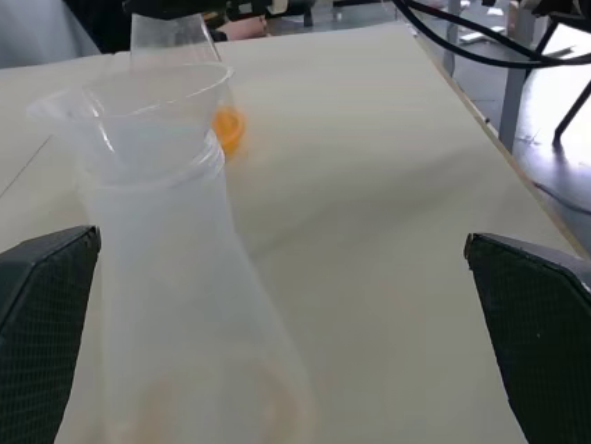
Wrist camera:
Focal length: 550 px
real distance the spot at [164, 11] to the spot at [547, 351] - 12.6 in.
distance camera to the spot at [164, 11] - 13.2 in.
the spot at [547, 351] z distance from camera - 3.1 in.
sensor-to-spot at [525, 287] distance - 3.4 in.
